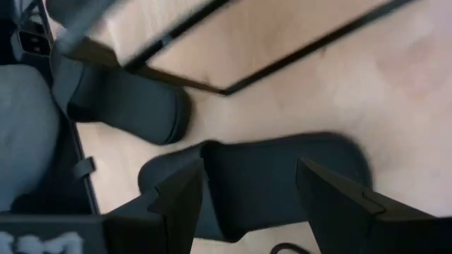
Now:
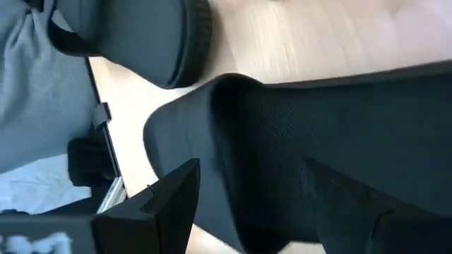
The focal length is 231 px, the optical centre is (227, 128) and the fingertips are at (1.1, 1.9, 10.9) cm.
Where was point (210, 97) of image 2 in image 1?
[200, 153]
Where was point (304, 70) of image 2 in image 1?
[251, 136]
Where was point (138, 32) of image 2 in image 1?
[139, 109]
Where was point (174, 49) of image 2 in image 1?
[168, 121]
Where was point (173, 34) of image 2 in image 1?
[168, 112]
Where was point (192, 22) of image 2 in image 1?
[181, 107]
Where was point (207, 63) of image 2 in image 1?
[188, 130]
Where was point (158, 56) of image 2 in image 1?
[156, 125]
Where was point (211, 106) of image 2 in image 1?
[201, 156]
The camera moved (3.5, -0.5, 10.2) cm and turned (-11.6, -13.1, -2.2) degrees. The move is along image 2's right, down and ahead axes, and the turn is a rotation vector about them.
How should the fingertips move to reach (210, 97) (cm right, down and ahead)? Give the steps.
Match in image 1: (200, 153)
Lens distortion: small
Without the rotation = (200, 153) rotated by (11.6, 13.1, 2.2) degrees = (253, 106)
Disparity in x = 253 - 210 = 43 px
Pixels from centre = 253 - 227 = 26 px
Depth = (focal length * move right - pixels from centre * move ahead) / disparity = (231 * 3.5 - 26 * 10.2) / 43 = (808.5 - 265.2) / 43 = 543.3 / 43 = 12.6 cm
Right of the camera = (x - centre x) * depth / focal length = (210 - 227) * 12.6 / 231 = -0.9 cm
Down from the camera = (y - centre y) * depth / focal length = (97 - 128) * 12.6 / 231 = -1.7 cm
From the fingertips = (right, down, depth) - fingertips = (-0.9, -1.7, 12.6) - (1.1, 1.9, 10.9) = (-2.0, -3.6, 1.7) cm
Between the fingers? no
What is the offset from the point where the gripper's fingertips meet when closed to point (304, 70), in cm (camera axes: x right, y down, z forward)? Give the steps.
Match in image 1: (251, 136)
Lens distortion: small
Without the rotation = (251, 136) rotated by (11.6, 13.1, 2.2) degrees = (308, 90)
Disparity in y = 90 - 70 = 20 px
Pixels from centre = 90 - 128 = -38 px
Depth = (focal length * move down - pixels from centre * move ahead) / disparity = (231 * (-0.5) - (-38) * 10.2) / 20 = (-115.5 - (-387.6)) / 20 = 272.1 / 20 = 13.6 cm
Right of the camera = (x - centre x) * depth / focal length = (304 - 227) * 13.6 / 231 = 4.5 cm
Down from the camera = (y - centre y) * depth / focal length = (70 - 128) * 13.6 / 231 = -3.4 cm
From the fingertips = (right, down, depth) - fingertips = (4.5, -3.4, 13.6) - (1.1, 1.9, 10.9) = (3.4, -5.3, 2.7) cm
Between the fingers? no
